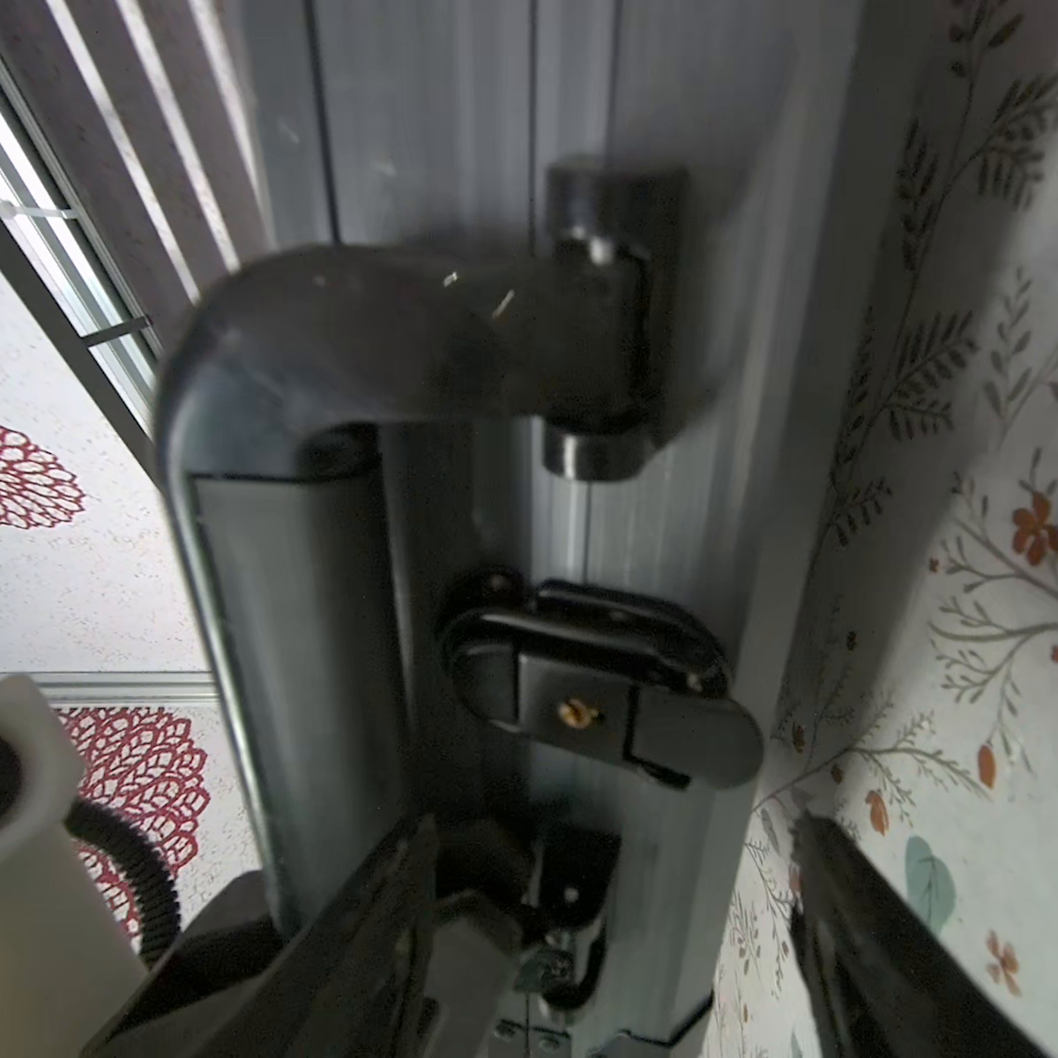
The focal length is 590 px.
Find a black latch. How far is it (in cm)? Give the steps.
Pixel: (595, 670)
Endpoints: (448, 619), (756, 724)
Size in the image = √((756 - 448)² + (724 - 619)²) = 325 px
Real size ≈ 5.5 cm
Distance from the camera = focal length · real size / size in the image = 590 · 5.5 / 325 = 10.0 cm
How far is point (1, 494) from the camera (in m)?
0.575
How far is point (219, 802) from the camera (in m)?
0.803
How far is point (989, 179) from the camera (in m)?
0.134
